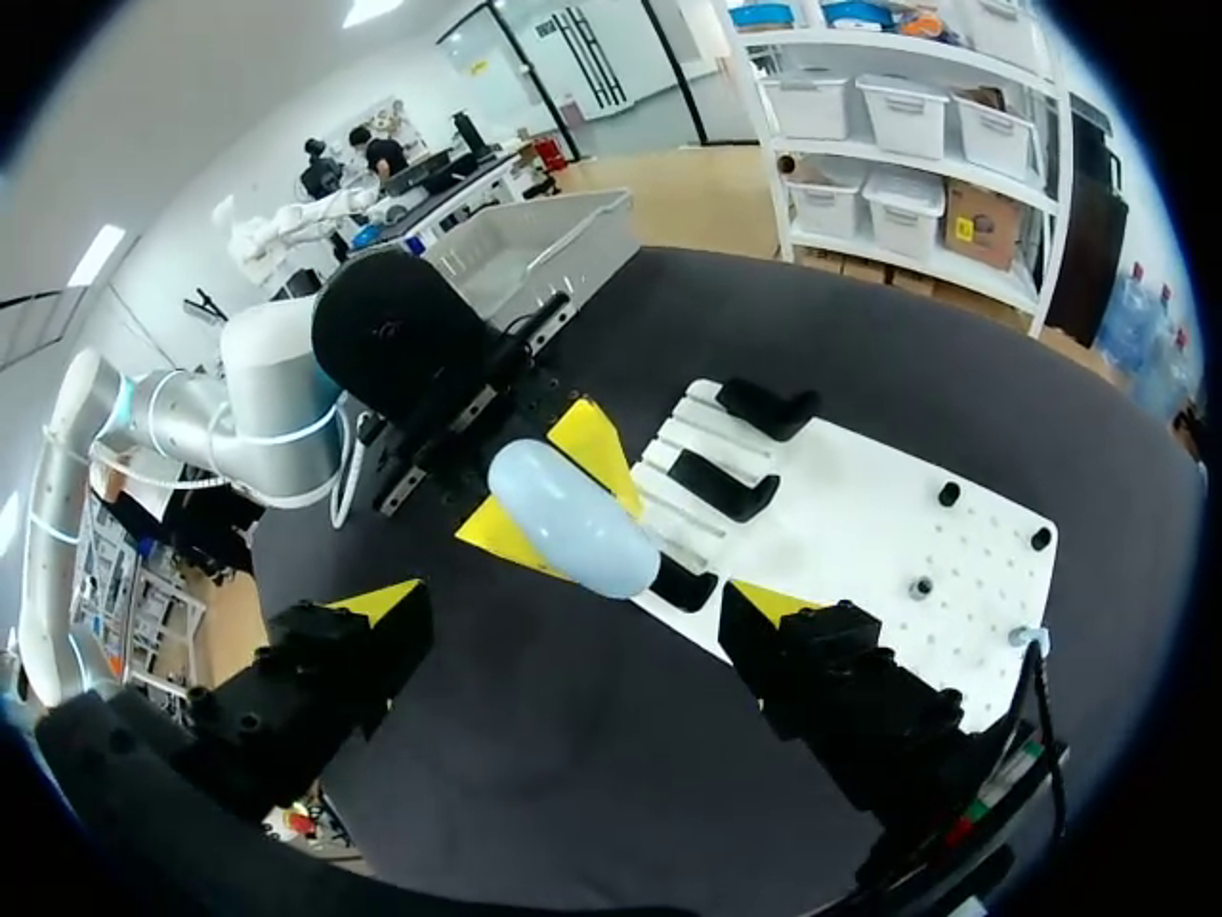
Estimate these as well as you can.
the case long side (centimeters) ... 5.7
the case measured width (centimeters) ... 2.3
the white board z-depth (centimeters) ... 18.2
